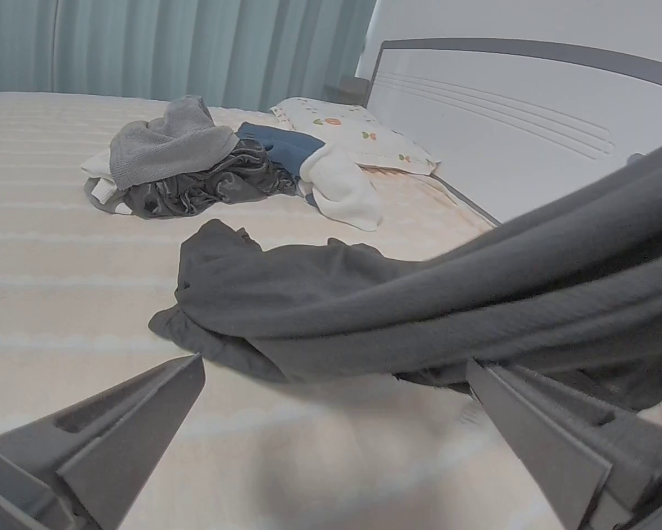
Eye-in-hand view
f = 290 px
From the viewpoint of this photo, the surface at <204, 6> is 39.0 inches away.
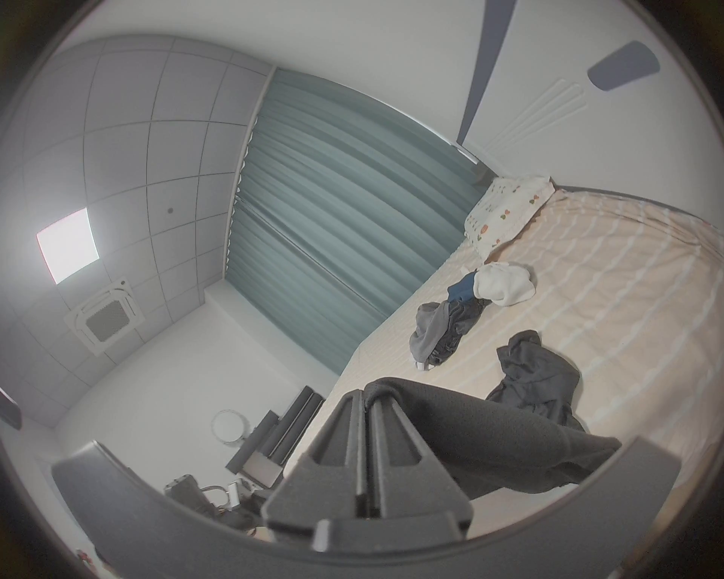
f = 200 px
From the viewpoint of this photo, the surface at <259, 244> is 96.7 inches away.
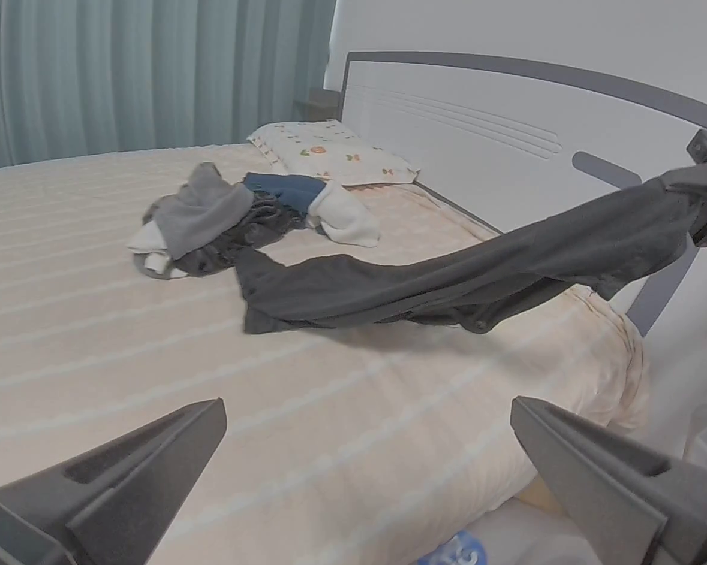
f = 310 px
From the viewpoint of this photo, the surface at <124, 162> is 36.8 inches away.
